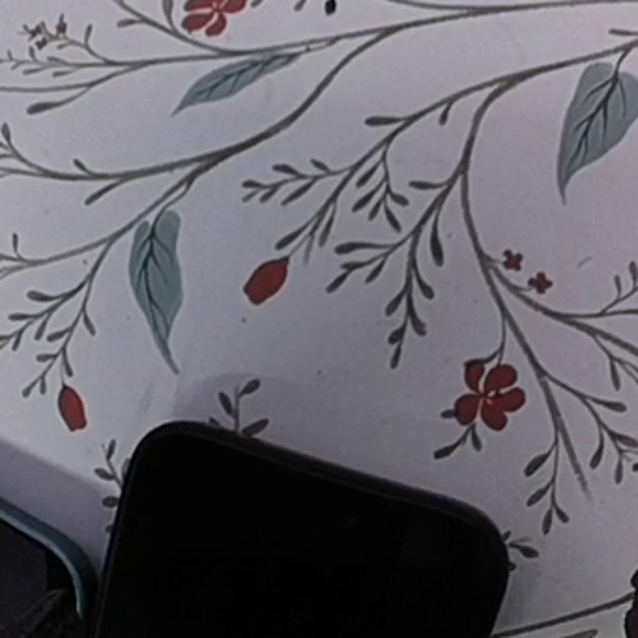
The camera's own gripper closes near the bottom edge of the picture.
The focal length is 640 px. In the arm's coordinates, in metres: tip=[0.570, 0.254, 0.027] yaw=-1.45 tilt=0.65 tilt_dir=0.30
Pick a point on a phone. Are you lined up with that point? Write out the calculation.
Phone: pixel (298, 605)
Where the gripper would land, going straight down: (363, 616)
Offset right in the image ≈ -0.012 m
Offset up in the image ≈ 0.002 m
Image right, in the arm's axes = (cos(yaw), sin(yaw)) = (cos(-1.45), sin(-1.45)) = (0.121, -0.993)
Image up, in the arm's axes = (-sin(yaw), cos(yaw)) = (0.993, 0.121)
Move = offset right * image right + offset up * image up = -0.012 * (0.121, -0.993) + 0.002 * (0.993, 0.121) = (0.001, 0.012) m
New position = tip + move = (0.570, 0.254) + (0.001, 0.012) = (0.571, 0.266) m
Distance to move = sqrt(0.001^2 + 0.012^2) = 0.012 m
Lined up (within 0.02 m)? 0.012 < 0.02, so yes
